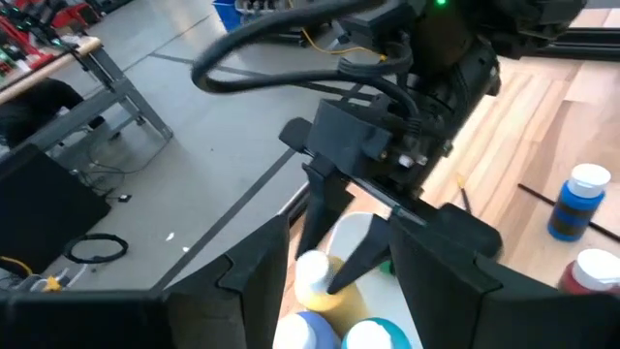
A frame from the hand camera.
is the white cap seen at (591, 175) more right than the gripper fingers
Yes

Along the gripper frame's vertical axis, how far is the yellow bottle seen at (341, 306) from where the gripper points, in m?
0.129 metres down

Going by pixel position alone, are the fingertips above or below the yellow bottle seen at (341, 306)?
Above

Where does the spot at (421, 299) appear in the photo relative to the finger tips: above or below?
Below

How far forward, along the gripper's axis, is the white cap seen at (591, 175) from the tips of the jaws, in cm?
About 18.3 centimetres

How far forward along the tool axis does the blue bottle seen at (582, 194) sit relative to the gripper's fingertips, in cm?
About 18.4 centimetres

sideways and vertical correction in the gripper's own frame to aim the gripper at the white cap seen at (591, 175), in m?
0.255 metres to the right, 0.044 metres down

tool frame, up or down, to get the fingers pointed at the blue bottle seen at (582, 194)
Down

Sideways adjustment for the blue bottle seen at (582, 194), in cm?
25.3 centimetres to the right

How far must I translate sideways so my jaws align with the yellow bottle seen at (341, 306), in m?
0.013 metres to the right

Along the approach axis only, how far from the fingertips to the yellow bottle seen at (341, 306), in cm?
About 10.5 centimetres

